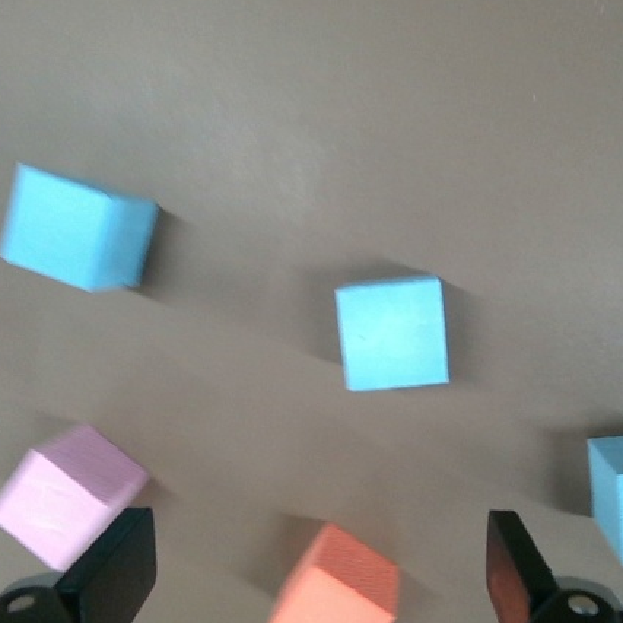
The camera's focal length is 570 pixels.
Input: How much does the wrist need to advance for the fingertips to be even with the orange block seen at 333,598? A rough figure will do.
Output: 7 in
